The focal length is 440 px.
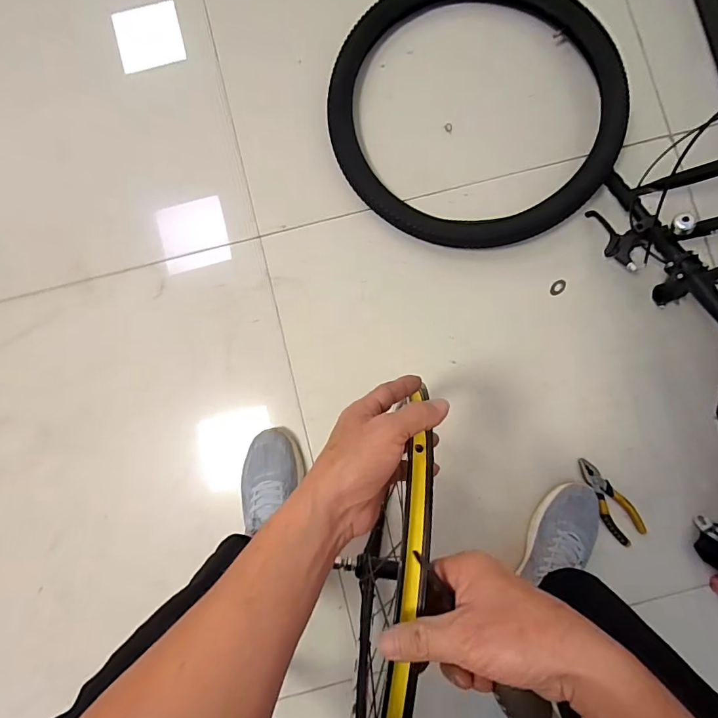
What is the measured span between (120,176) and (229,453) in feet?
1.784

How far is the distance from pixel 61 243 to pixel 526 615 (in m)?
0.925

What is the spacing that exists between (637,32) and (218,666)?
108.6cm

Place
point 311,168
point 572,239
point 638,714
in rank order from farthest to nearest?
point 311,168 → point 572,239 → point 638,714

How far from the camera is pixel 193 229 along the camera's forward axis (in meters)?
0.842

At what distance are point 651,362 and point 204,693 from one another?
0.824 metres

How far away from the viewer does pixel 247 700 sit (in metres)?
0.251

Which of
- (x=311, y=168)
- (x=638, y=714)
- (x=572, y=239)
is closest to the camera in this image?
(x=638, y=714)

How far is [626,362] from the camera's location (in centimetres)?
77.4

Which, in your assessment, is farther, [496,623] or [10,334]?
[10,334]

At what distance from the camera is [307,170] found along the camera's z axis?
0.846 m

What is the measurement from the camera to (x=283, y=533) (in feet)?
0.972

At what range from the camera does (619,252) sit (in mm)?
726

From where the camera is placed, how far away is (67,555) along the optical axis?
2.656 ft

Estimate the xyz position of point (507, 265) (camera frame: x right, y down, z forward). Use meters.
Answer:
(0.272, -0.170, 0.787)

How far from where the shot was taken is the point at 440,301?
2.661 ft

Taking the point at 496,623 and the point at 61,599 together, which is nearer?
the point at 496,623

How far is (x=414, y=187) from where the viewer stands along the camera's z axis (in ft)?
2.641

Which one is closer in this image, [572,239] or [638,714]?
[638,714]

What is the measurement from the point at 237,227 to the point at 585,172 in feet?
2.041

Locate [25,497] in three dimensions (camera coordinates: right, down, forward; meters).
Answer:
(-0.587, 0.246, 0.816)

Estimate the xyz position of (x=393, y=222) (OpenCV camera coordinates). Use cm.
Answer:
(6.5, -24.0, 78.0)

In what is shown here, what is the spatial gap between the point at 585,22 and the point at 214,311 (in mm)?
812
